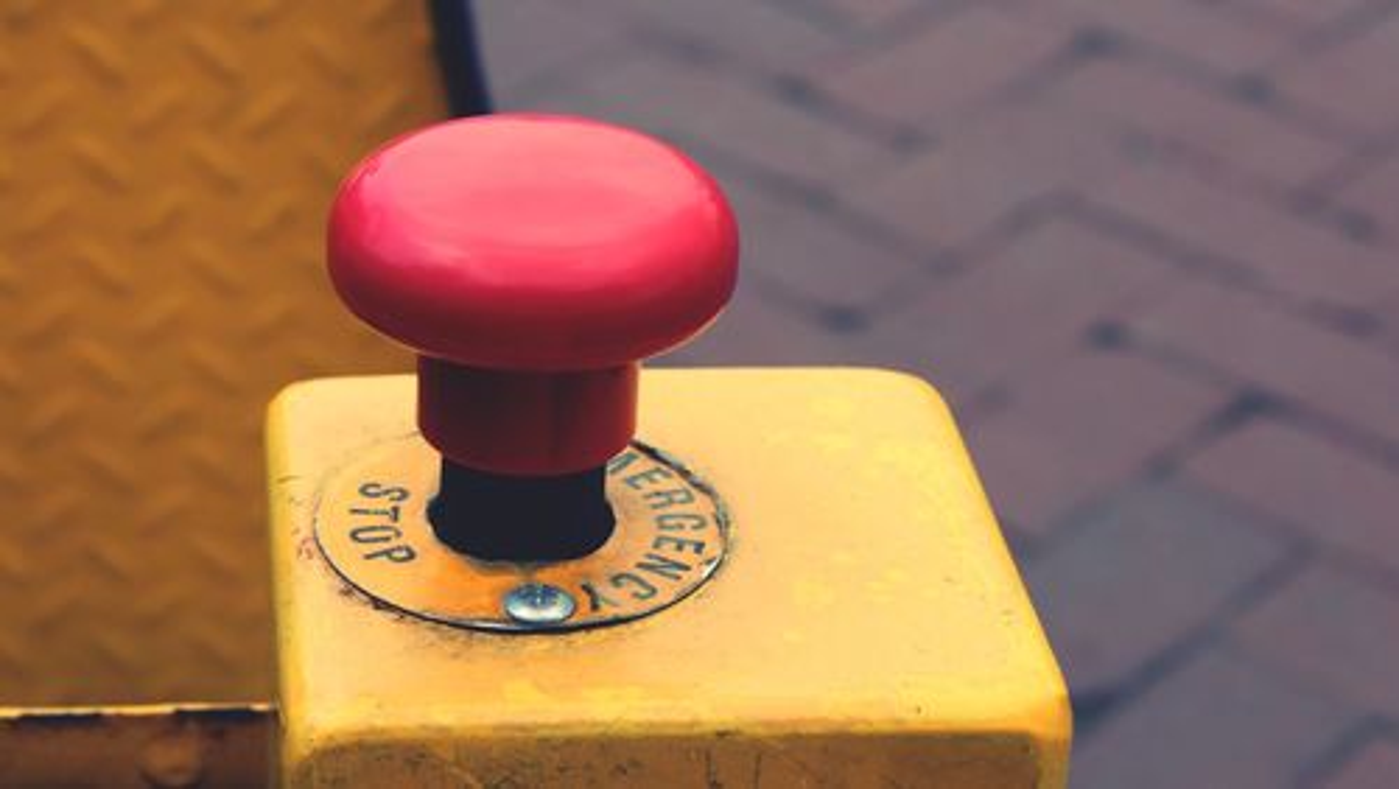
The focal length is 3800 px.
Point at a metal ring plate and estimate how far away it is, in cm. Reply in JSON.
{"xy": [477, 588], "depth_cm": 55.0}
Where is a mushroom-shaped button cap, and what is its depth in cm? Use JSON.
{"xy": [533, 278], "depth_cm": 51.7}
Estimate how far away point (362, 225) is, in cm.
52.7
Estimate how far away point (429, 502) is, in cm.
57.0
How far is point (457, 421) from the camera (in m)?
0.54
